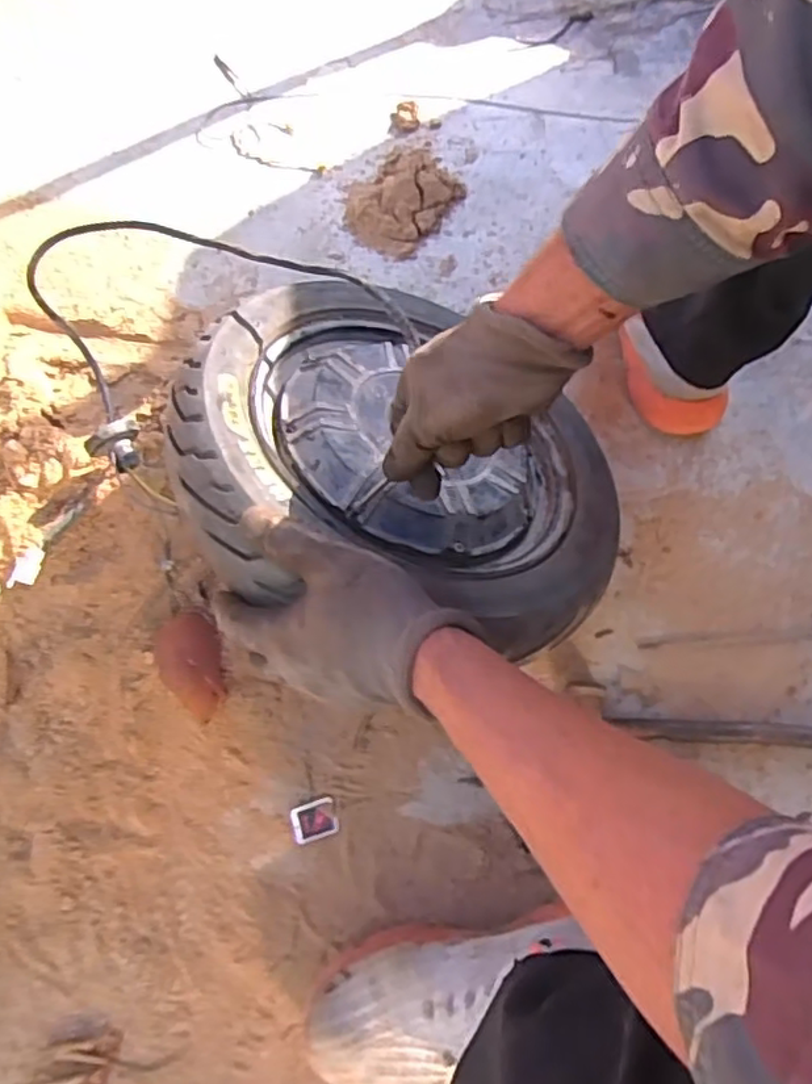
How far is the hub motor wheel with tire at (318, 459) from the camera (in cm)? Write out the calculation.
Opposite edges: (168, 471), (611, 471)
Actual span ≈ 34.7 cm
Span in the image = 611 - 168 = 443 px
Focal length ≈ 740 px
Distance = focal length · actual span / span in the image = 740 · 34.7 / 443 = 58.0 cm
